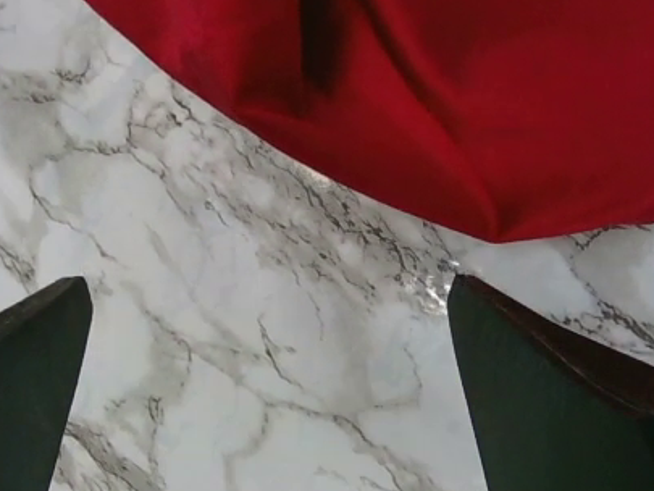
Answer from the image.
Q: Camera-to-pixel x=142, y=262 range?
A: Somewhere near 0.272 metres.
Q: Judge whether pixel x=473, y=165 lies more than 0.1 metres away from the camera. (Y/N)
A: Y
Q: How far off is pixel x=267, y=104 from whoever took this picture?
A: About 0.193 metres from the camera.
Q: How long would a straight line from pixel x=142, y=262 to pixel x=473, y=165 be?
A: approx 0.147 metres
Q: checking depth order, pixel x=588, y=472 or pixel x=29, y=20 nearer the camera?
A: Pixel x=588, y=472.
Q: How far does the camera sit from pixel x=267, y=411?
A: Somewhere near 0.269 metres.
